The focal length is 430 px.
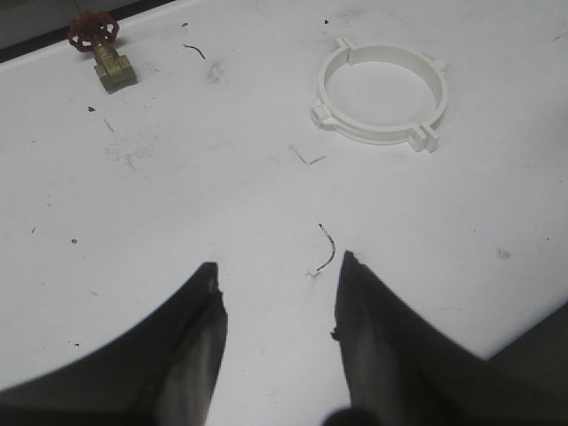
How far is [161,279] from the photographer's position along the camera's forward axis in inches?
13.53

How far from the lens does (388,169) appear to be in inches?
15.48

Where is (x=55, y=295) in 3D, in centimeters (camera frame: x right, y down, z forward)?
(-17.7, 7.9, 33.8)

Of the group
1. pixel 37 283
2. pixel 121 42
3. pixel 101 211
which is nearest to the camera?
pixel 37 283

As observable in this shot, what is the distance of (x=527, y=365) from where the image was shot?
0.305 meters

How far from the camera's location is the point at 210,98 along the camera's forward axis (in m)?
0.440

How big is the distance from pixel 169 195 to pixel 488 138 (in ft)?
0.976

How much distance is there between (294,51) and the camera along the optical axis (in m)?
0.474

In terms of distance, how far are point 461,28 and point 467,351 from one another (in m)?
0.490

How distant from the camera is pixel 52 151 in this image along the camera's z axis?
1.343 feet

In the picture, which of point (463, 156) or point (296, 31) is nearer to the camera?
point (463, 156)

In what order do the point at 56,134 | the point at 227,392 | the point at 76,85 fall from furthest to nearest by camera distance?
1. the point at 76,85
2. the point at 56,134
3. the point at 227,392

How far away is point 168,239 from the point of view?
36.1 centimetres

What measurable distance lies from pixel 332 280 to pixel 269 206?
84 millimetres

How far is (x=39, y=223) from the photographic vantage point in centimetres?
37.1

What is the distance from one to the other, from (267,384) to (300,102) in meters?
0.262

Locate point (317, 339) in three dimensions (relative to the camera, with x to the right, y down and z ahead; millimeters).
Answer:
(24, 106, 317)

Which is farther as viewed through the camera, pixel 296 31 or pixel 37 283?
pixel 296 31

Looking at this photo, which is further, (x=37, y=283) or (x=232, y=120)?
(x=232, y=120)

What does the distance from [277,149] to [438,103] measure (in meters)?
0.163

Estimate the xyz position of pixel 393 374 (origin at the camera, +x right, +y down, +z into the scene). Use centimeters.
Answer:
(2.0, 3.3, 8.0)

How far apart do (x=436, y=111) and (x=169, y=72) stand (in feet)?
0.897

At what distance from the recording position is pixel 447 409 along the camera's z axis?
6.1 cm
